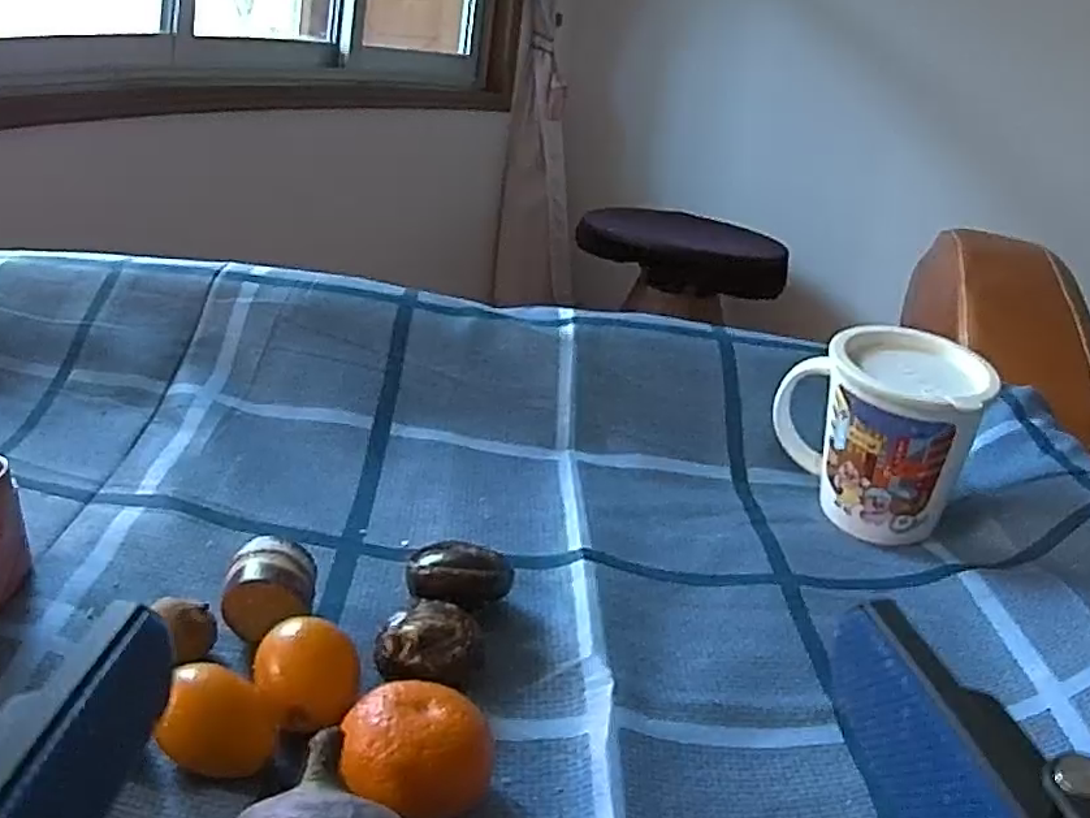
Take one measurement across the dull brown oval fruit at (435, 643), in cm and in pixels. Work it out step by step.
True size ≈ 3.7 cm
Edges: (378, 635), (482, 650)
Size in the image = √((482 - 378)² + (650 - 635)²) = 105 px
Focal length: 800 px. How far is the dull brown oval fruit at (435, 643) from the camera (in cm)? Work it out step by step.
Distance from the camera = focal length · true size / size in the image = 800 · 3.7 / 105 = 28.2 cm
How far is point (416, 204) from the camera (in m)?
2.240
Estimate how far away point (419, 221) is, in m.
2.275
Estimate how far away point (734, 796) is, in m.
0.232
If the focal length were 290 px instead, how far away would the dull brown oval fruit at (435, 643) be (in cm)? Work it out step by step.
Distance from the camera = focal length · true size / size in the image = 290 · 3.7 / 105 = 10.2 cm
